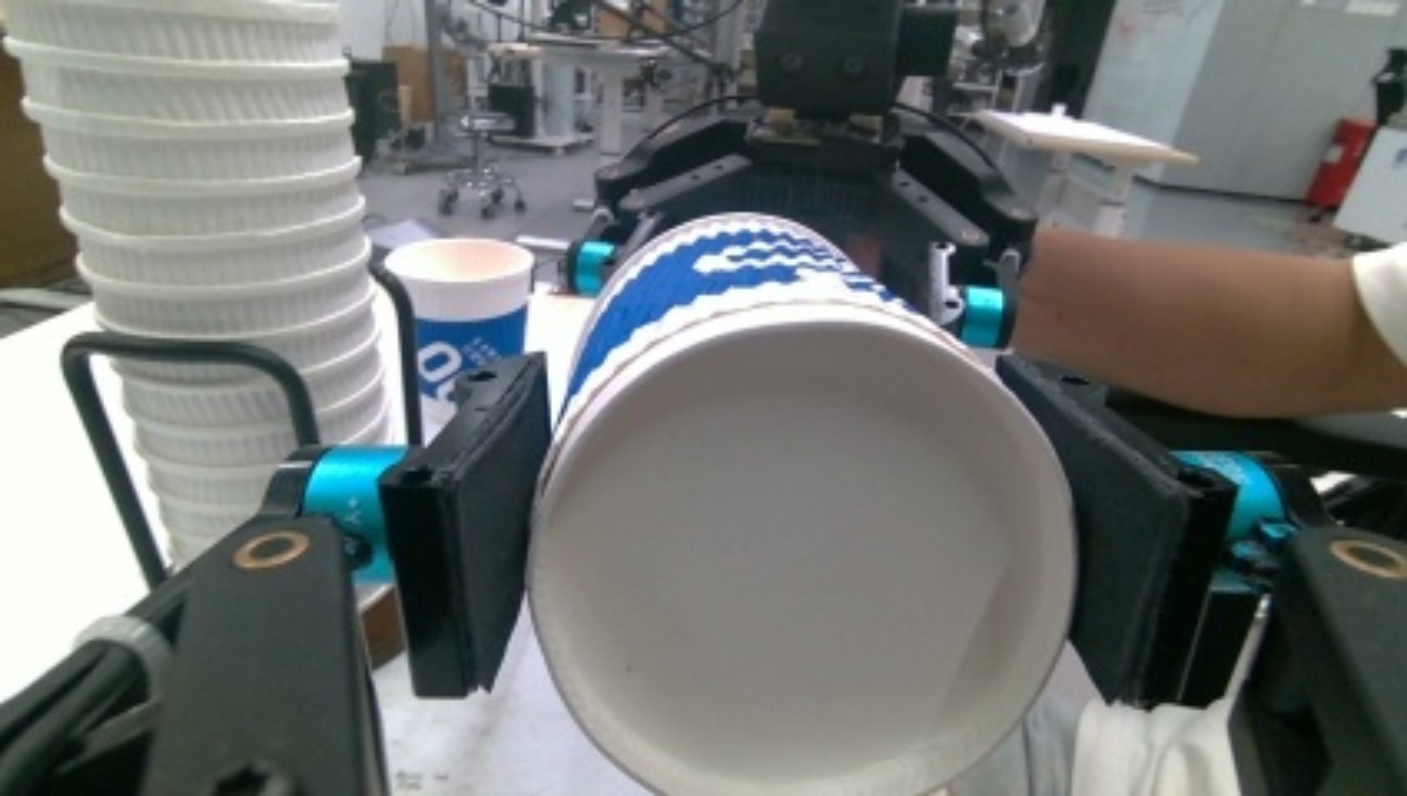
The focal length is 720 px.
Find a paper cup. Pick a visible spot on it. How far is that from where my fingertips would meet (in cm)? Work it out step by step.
Where the fingertips would meet: pixel (765, 445), depth ≈ 11.4 cm
Paper cup: pixel (804, 558), depth ≈ 7.7 cm
Forward = object depth - fingertip depth = 7.7 - 11.4 = -3.7 cm
Right of the fingertips ≈ 0.1 cm
Down from the fingertips ≈ 1.0 cm
Straight-line distance = √(forward² + right² + down²) = √((-3.7)² + 0.1² + 1.0²) = 3.8 cm
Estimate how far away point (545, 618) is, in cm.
7.9
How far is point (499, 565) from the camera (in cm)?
8.1
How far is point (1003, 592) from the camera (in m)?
0.077
